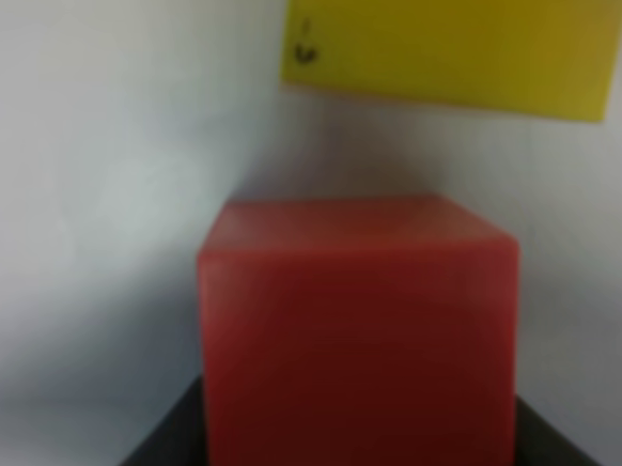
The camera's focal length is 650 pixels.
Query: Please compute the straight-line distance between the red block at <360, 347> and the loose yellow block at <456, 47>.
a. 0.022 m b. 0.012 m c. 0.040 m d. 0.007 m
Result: c.
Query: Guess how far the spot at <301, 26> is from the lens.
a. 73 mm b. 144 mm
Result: a.
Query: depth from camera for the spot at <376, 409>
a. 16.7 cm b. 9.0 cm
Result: b.
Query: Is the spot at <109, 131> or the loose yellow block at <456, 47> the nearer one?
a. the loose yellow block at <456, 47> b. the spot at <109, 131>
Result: a.
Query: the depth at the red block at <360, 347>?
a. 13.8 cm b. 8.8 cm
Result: b.
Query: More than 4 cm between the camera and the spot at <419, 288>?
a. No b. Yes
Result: b.
